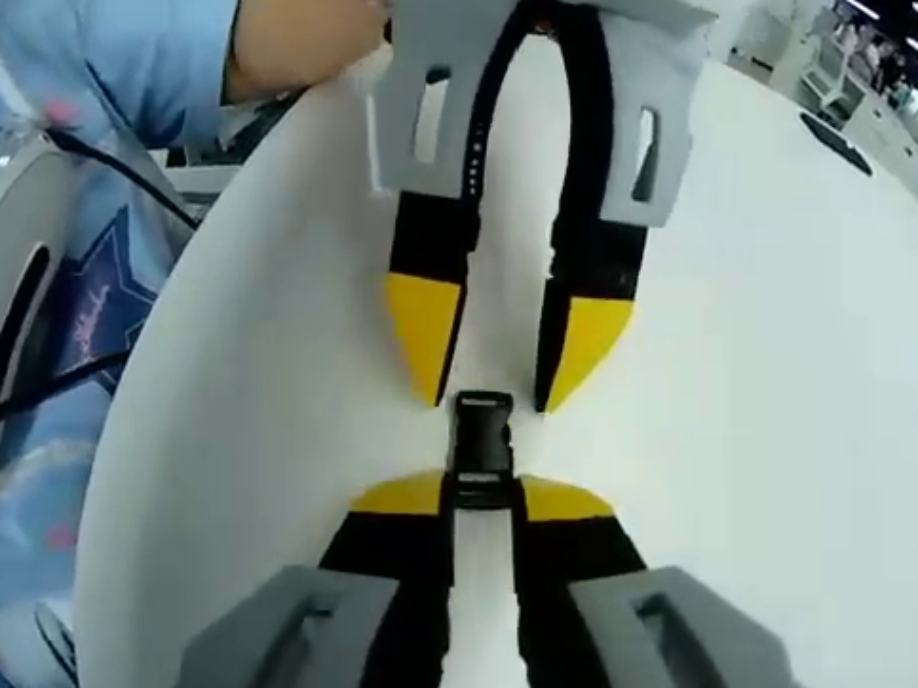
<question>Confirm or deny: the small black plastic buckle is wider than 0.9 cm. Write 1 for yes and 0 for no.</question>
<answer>1</answer>
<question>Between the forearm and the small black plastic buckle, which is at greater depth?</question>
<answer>The forearm.</answer>
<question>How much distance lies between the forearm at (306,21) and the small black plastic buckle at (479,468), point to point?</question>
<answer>25.0 cm.</answer>
